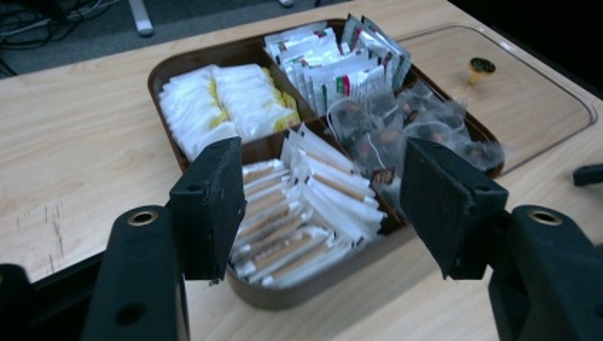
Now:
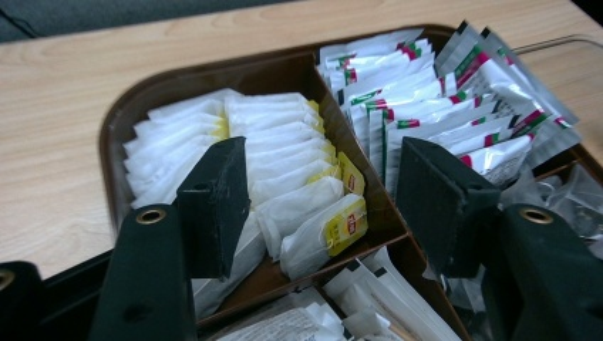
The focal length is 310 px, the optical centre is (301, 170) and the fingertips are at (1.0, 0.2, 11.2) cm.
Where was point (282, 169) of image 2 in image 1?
[248, 100]
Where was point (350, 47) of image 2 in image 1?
[283, 35]
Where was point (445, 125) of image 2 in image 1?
[337, 65]
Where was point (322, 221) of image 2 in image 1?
[272, 123]
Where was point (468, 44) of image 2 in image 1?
[352, 25]
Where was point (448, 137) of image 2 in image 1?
[339, 70]
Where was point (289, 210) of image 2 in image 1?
[254, 122]
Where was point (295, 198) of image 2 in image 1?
[256, 114]
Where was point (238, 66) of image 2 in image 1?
[217, 49]
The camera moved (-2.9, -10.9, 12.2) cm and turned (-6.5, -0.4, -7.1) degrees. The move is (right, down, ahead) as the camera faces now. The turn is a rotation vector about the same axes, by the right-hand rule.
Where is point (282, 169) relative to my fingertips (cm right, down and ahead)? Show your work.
Same point in image 1: (248, 100)
Lens distortion: small
With the camera's turn undone = (248, 100) rotated by (6.5, 0.4, 7.1) degrees = (260, 56)
Parallax in y = 56 − 169 = -113 px
Pixels from centre = 56 − 170 = -114 px
Depth = (focal length × move down − pixels from centre × move ahead) ÷ parallax = (310 × (-10.9) − (-114) × 12.2) ÷ (-113) = (-3379 − (-1390.8)) ÷ (-113) = -1988.2 ÷ (-113) = 17.6 cm
Right of the camera = (x − centre x) × depth ÷ focal length = (282 − 301) × 17.6 ÷ 310 = -1.1 cm
Down from the camera = (y − centre y) × depth ÷ focal length = (169 − 170) × 17.6 ÷ 310 = -0.1 cm
From the fingertips = (right, down, depth) − fingertips = (-1.1, -0.1, 17.6) − (1.0, 0.2, 11.2) = (-2.1, -0.3, 6.4) cm
Between the fingers? no
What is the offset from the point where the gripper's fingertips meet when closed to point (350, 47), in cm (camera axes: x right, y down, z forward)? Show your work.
Same point in image 1: (283, 35)
Lens distortion: small
With the camera's turn undone = (283, 35) rotated by (6.5, 0.4, 7.1) degrees = (304, -10)
Parallax in y = -10 − 47 = -57 px
Pixels from centre = -10 − 170 = -180 px
Depth = (focal length × move down − pixels from centre × move ahead) ÷ parallax = (310 × (-10.9) − (-180) × 12.2) ÷ (-57) = (-3379 − (-2196)) ÷ (-57) = -1183 ÷ (-57) = 20.8 cm
Right of the camera = (x − centre x) × depth ÷ focal length = (350 − 301) × 20.8 ÷ 310 = 3.3 cm
Down from the camera = (y − centre y) × depth ÷ focal length = (47 − 170) × 20.8 ÷ 310 = -8.3 cm
From the fingertips = (right, down, depth) − fingertips = (3.3, -8.3, 20.8) − (1.0, 0.2, 11.2) = (2.3, -8.5, 9.6) cm
Between the fingers? no
